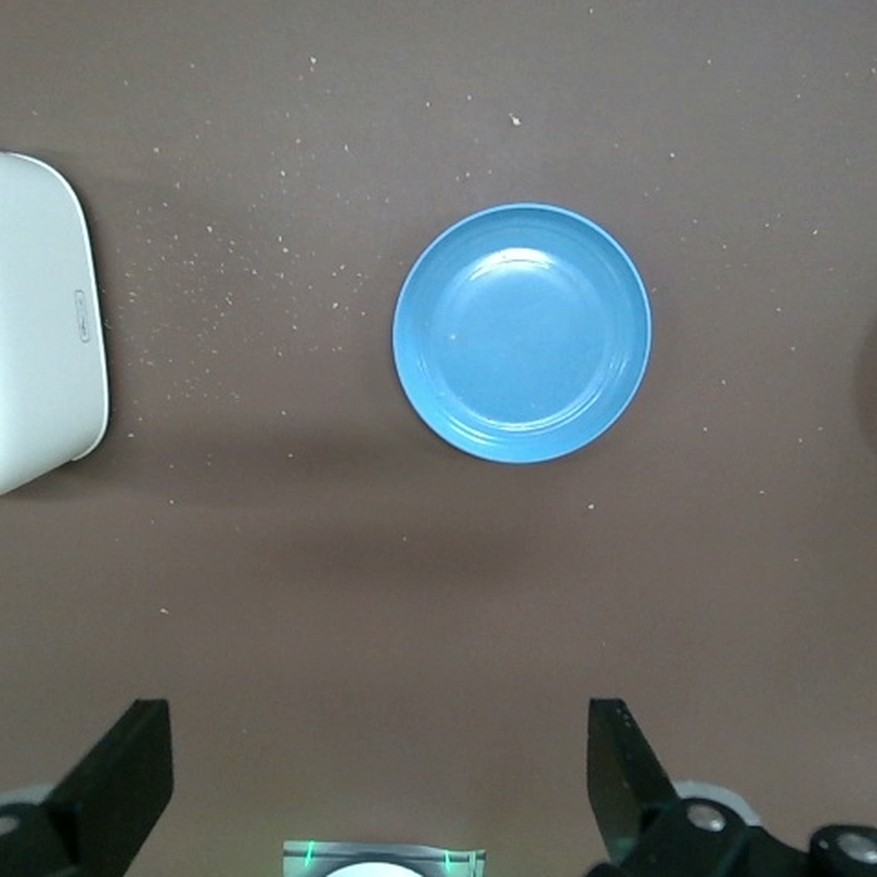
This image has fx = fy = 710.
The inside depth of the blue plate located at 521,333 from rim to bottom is 15 mm.
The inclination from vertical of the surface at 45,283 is 0 degrees.
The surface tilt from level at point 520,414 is 4 degrees.
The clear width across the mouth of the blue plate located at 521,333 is 185 mm.
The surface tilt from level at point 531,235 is 16 degrees.
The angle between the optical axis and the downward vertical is 13 degrees.
